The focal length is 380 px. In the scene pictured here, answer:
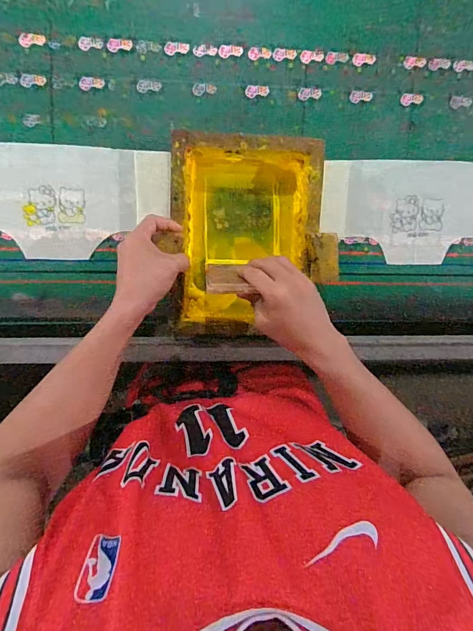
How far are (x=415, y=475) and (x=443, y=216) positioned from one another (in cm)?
37.9

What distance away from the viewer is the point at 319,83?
1.787ft

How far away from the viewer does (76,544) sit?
246mm

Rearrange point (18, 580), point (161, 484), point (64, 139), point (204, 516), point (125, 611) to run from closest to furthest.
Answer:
point (125, 611) → point (18, 580) → point (204, 516) → point (161, 484) → point (64, 139)

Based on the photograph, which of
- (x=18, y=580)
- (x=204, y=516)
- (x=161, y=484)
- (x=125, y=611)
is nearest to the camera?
(x=125, y=611)

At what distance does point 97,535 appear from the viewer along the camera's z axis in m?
0.25

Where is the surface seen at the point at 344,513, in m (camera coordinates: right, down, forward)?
(0.080, 0.146, 0.280)

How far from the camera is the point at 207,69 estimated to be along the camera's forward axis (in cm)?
53.2

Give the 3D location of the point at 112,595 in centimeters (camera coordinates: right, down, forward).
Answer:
(-7.0, 15.8, 21.5)

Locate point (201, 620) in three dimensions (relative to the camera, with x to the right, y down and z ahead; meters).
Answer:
(-0.019, 0.166, 0.207)

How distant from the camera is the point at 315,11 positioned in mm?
535

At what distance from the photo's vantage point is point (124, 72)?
52.0cm

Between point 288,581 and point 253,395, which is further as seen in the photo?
point 253,395

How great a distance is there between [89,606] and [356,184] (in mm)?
564

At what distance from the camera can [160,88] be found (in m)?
0.53

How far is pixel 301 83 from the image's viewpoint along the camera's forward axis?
1.783 feet

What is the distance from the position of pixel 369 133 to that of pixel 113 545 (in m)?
0.59

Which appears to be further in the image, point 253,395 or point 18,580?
point 253,395

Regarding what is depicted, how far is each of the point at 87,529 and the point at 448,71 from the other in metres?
0.71

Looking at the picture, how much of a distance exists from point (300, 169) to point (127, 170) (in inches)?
9.62

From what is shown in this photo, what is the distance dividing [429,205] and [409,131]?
0.373 ft

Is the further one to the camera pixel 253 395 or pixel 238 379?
pixel 238 379

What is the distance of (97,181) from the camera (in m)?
0.54
